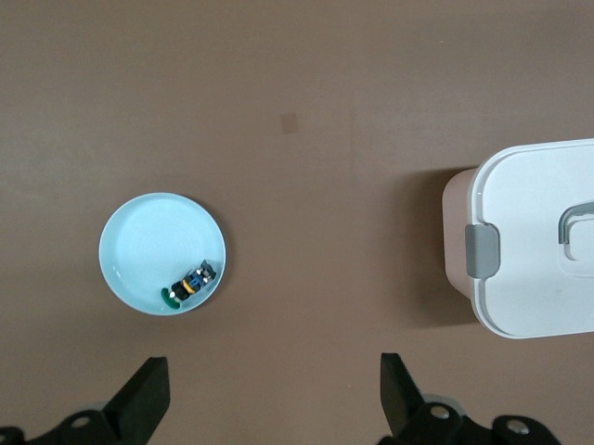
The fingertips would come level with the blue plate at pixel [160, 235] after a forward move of 384 millimetres.
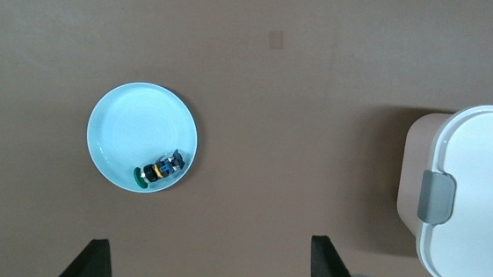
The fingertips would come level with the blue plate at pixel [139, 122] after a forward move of 414 millimetres.
